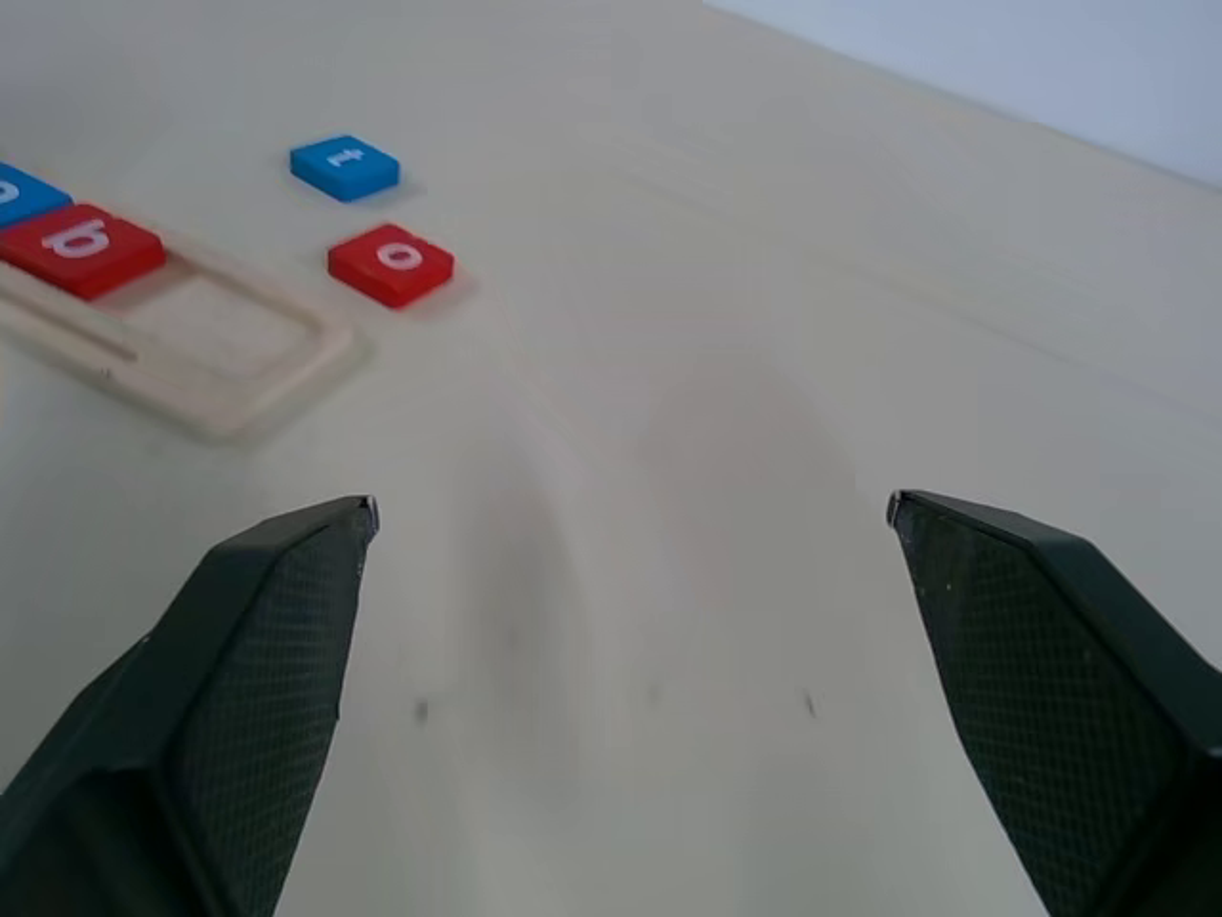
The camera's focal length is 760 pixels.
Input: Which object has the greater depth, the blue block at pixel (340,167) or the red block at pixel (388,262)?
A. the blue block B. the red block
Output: A
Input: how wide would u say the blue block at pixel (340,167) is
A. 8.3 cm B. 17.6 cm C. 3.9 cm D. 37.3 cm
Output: C
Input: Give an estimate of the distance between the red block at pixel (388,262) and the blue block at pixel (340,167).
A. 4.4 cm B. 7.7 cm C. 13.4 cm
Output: B
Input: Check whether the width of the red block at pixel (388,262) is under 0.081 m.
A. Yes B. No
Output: A
